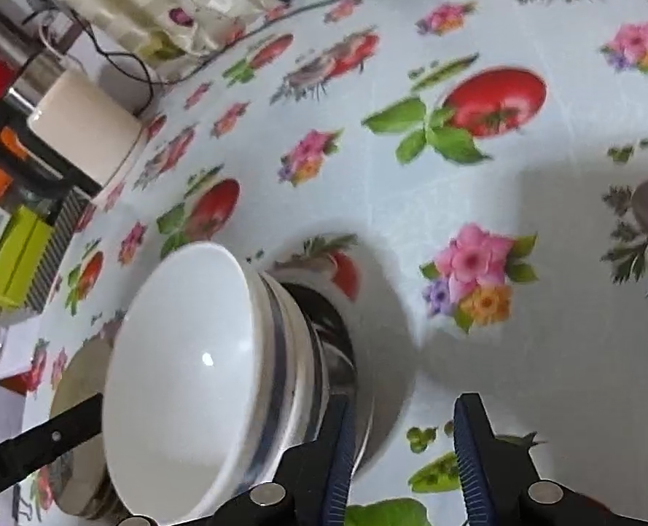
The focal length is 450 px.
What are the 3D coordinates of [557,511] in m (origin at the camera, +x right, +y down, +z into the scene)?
(0.040, 0.044, 0.062)

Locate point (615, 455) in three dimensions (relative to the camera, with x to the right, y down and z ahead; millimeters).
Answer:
(104, 70, 127)

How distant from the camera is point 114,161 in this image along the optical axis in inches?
23.41

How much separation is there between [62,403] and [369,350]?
12.38 inches

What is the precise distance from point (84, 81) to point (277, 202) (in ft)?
1.492

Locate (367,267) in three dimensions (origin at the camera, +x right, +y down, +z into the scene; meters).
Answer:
(0.024, 0.002, 0.244)

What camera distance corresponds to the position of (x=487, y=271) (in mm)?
198

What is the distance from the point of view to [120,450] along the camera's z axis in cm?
17.1

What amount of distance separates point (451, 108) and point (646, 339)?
187 millimetres

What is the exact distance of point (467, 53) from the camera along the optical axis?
0.944ft

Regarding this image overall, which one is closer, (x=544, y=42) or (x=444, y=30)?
(x=544, y=42)

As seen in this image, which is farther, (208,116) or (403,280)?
(208,116)

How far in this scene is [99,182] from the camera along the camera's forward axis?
0.597 m

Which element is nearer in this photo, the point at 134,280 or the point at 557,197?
the point at 557,197

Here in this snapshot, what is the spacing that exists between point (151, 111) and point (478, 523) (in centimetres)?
79.3

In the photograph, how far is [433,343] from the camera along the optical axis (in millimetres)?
197

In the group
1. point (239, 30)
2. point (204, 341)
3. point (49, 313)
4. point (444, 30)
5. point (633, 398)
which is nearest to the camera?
point (633, 398)

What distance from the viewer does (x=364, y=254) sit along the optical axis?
250 mm

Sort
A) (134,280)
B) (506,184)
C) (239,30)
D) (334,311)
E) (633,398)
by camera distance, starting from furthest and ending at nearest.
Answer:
(239,30)
(134,280)
(334,311)
(506,184)
(633,398)

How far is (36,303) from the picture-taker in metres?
0.604

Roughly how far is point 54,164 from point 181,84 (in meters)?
0.250

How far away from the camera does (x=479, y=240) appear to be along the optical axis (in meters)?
0.209

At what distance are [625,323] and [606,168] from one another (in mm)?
81
